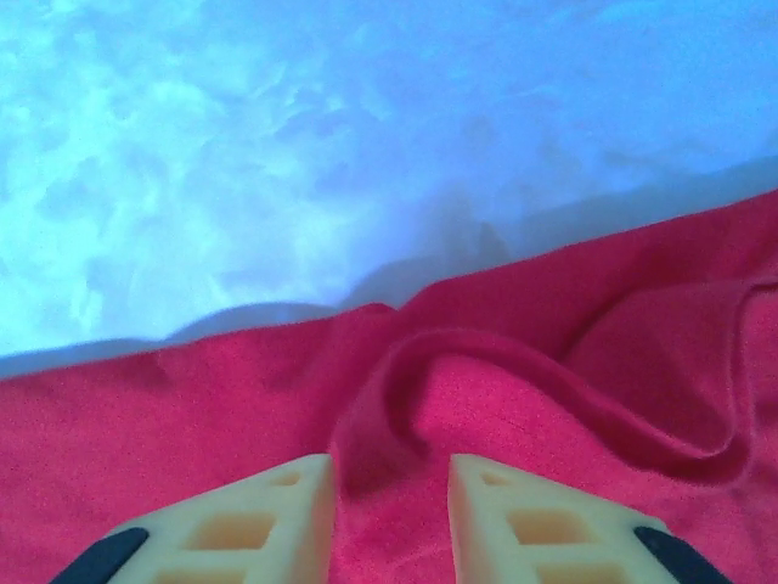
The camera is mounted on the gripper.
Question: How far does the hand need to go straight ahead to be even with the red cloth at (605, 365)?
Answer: about 4.5cm

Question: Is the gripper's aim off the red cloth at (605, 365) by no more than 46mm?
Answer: no

